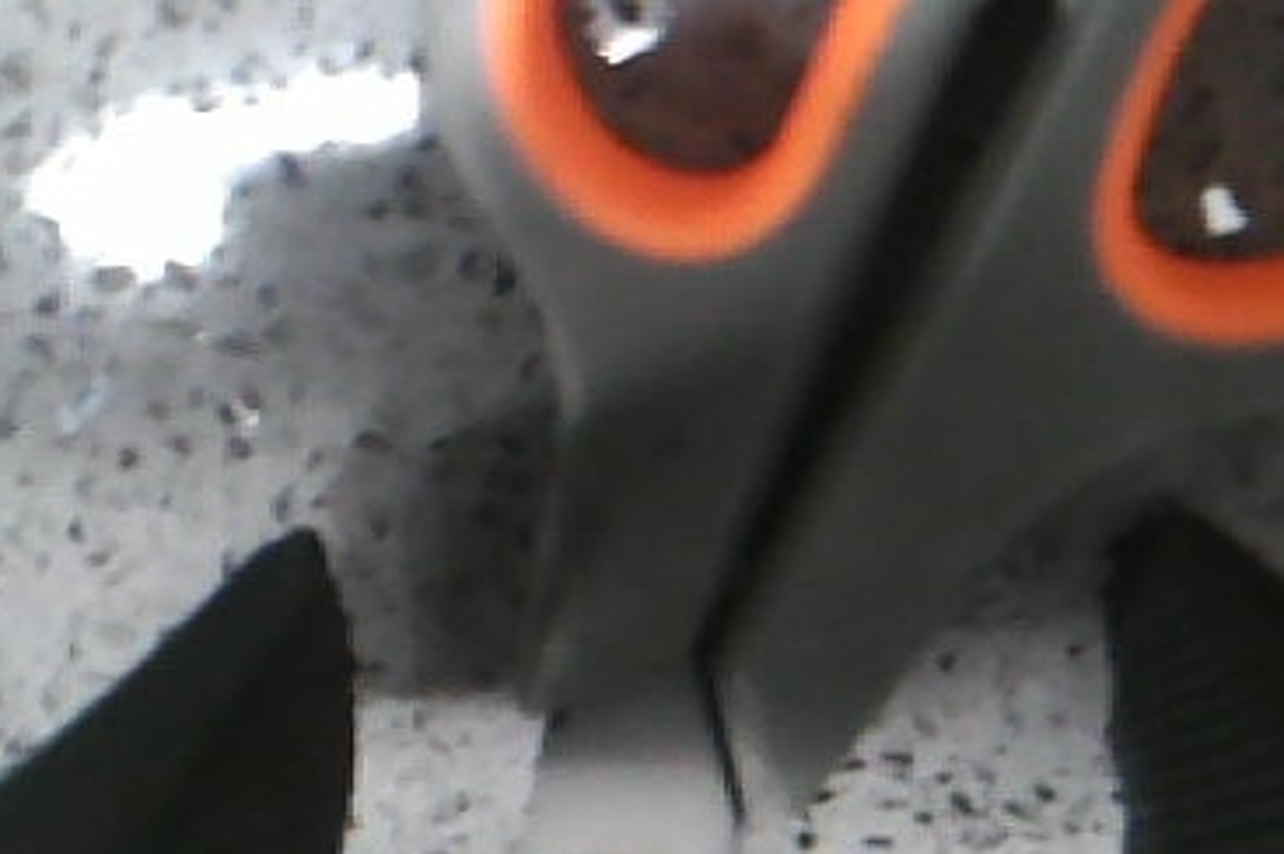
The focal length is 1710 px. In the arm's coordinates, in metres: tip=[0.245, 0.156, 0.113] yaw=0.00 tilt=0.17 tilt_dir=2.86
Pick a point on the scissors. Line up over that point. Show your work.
Scissors: pixel (855, 348)
Going straight down, the gripper lands at: (758, 653)
Gap right in the picture ≈ 0.007 m
Gap up in the picture ≈ 0.024 m
Picture right, in the arm's axes = (cos(yaw), sin(yaw)) = (cos(0.00), sin(0.00)) = (1.000, 0.000)
Picture up, in the arm's axes = (-sin(yaw), cos(yaw)) = (0.000, 1.000)
Move = gap right × picture right + gap up × picture up = 0.007 × (1.000, 0.000) + 0.024 × (0.000, 1.000) = (0.007, 0.024) m
Target = tip + move = (0.245, 0.156) + (0.007, 0.024) = (0.252, 0.180) m
Distance to move = √(0.007² + 0.024²) = 0.025 m
Lined up before the move (within 0.02 m)? 0.025 ≥ 0.02, so no
